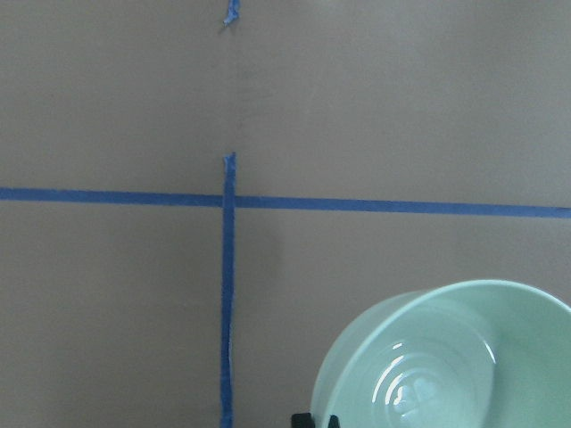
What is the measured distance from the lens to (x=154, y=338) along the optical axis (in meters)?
0.301

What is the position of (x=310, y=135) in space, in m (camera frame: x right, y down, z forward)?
(0.019, -0.065, 0.333)

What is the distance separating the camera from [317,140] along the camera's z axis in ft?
1.094

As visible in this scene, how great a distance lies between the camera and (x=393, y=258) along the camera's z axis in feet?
1.086

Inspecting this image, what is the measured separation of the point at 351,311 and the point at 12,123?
291mm

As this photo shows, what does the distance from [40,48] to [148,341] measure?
23.5cm

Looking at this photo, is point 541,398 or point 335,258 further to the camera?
point 335,258

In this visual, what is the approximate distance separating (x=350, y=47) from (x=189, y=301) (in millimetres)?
242

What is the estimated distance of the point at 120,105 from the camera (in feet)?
1.040

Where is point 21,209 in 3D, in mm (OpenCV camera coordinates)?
(-191, -5, 300)

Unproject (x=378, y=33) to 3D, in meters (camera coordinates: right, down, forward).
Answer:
(0.078, -0.155, 0.350)

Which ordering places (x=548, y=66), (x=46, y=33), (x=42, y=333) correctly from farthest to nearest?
(x=548, y=66), (x=46, y=33), (x=42, y=333)

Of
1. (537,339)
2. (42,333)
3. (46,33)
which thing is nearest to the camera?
(537,339)

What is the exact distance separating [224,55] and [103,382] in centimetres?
26.1

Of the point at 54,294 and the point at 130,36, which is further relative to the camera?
the point at 130,36

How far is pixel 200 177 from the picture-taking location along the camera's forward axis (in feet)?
1.046

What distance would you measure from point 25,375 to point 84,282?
7.4 cm

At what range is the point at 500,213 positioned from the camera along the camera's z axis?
34.7 cm

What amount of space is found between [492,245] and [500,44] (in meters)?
0.178

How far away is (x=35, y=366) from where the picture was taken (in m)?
0.289

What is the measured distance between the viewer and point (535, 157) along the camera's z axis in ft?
1.170

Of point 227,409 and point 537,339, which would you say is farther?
point 227,409

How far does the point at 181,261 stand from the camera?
31.0 cm
